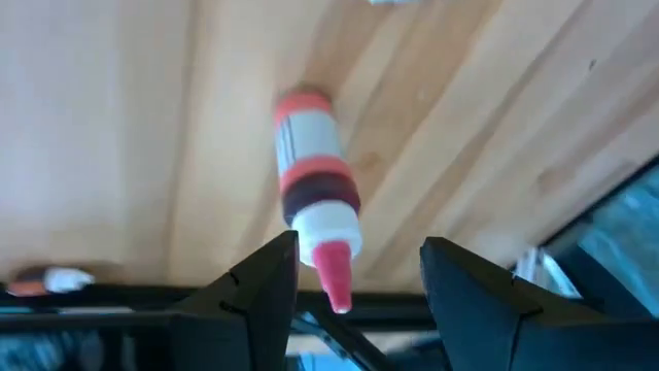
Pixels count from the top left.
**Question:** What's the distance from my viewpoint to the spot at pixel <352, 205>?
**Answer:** Measured from the camera, the spot at pixel <352, 205> is 138 mm away.

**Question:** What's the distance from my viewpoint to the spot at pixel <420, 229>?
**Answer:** Measured from the camera, the spot at pixel <420, 229> is 310 mm away.

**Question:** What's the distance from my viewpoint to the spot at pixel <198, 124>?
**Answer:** Measured from the camera, the spot at pixel <198, 124> is 191 mm away.

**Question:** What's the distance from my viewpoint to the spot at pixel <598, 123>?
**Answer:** Measured from the camera, the spot at pixel <598, 123> is 246 mm away.

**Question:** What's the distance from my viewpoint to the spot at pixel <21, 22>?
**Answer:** Measured from the camera, the spot at pixel <21, 22> is 141 mm away.

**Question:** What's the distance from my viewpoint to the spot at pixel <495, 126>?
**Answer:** Measured from the camera, the spot at pixel <495, 126> is 231 mm away.

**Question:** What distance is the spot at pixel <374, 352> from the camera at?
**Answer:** From the lens, the spot at pixel <374, 352> is about 335 mm away.

